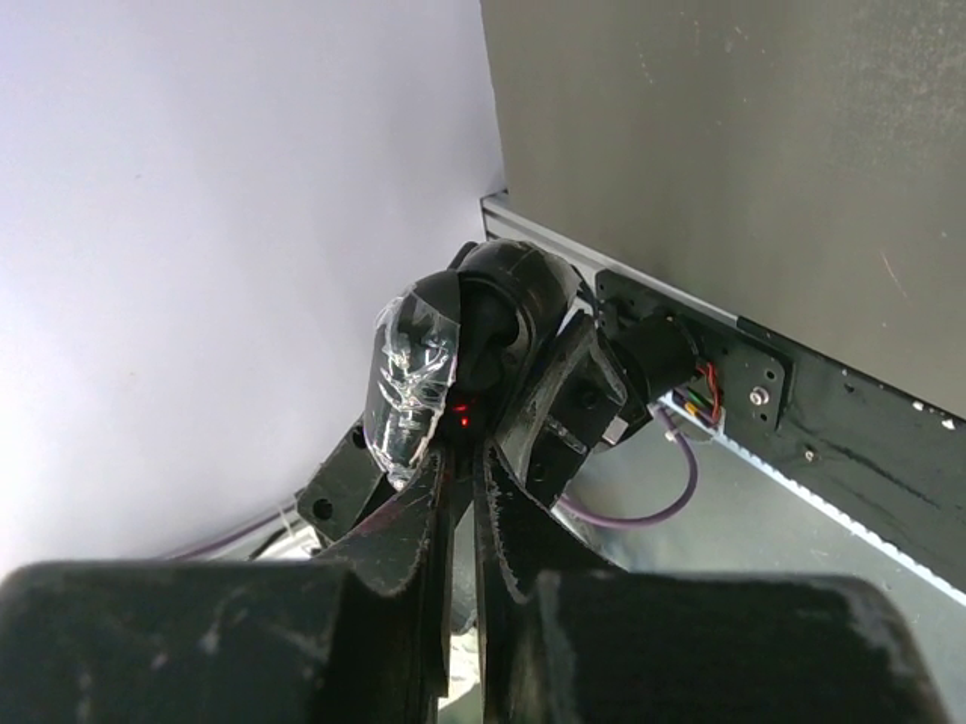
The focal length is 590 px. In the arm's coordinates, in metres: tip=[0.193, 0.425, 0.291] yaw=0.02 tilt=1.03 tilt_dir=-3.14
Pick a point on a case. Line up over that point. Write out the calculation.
Case: at (506, 309)
Going straight down, the gripper lands at: (511, 425)
Error right in the image: about 0.001 m
Error up in the image: about 0.044 m
Image right, in the arm's axes = (cos(yaw), sin(yaw)) = (cos(0.02), sin(0.02)) = (1.000, 0.020)
Image up, in the arm's axes = (-sin(yaw), cos(yaw)) = (-0.020, 1.000)
Move = error right * image right + error up * image up = 0.001 * (1.000, 0.020) + 0.044 * (-0.020, 1.000) = (0.000, 0.044) m
Goal = tip + move = (0.193, 0.425) + (0.000, 0.044) = (0.193, 0.469) m
Length of the move = sqrt(0.000^2 + 0.044^2) = 0.044 m
Lined up before moving (within 0.02 m)? 0.044 >= 0.02, so no
